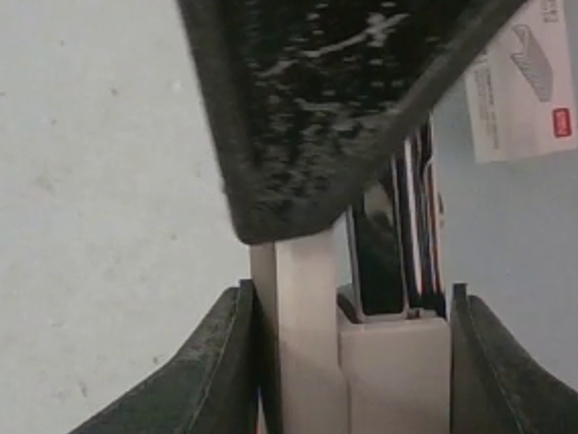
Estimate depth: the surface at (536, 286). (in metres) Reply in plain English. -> The z-distance from the camera to the surface at (536, 286) is 0.275 metres.
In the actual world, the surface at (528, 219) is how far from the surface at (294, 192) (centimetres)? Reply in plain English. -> Taking depth into account, the surface at (528, 219) and the surface at (294, 192) are 18.2 centimetres apart.
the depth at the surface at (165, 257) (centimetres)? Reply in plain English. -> In this image, the depth of the surface at (165, 257) is roughly 24.1 centimetres.
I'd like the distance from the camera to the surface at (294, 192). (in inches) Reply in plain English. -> The surface at (294, 192) is at a depth of 4.2 inches.
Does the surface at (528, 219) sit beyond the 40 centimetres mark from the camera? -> nope
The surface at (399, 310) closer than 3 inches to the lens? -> nope
